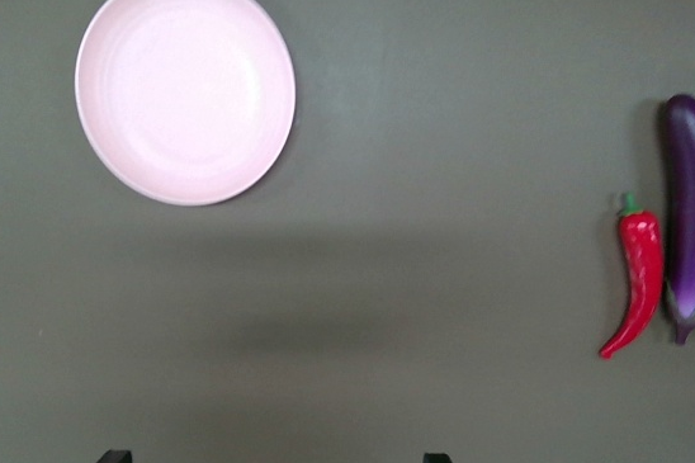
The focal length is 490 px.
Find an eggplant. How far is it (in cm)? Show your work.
Location: (689, 124)
Opposite edges: (686, 94), (691, 330)
Span in pixels = √((691 - 686)² + (330 - 94)²) = 236 px
True span ≈ 23.2 cm
Distance = focal length · true span / span in pixels = 490 · 23.2 / 236 = 48.2 cm
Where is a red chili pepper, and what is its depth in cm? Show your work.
Location: (641, 239)
Opposite edges: (628, 342), (647, 210)
Span in pixels = √((647 - 628)² + (342 - 210)²) = 133 px
True span ≈ 13.5 cm
Distance = focal length · true span / span in pixels = 490 · 13.5 / 133 = 49.7 cm
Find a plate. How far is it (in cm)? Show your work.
Location: (187, 81)
Opposite edges: (75, 88), (294, 88)
Span in pixels = 294 - 75 = 219 px
True span ≈ 20.0 cm
Distance = focal length · true span / span in pixels = 490 · 20.0 / 219 = 44.7 cm
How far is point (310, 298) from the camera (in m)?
0.51
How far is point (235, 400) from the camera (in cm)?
53.4
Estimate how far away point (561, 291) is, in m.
0.51
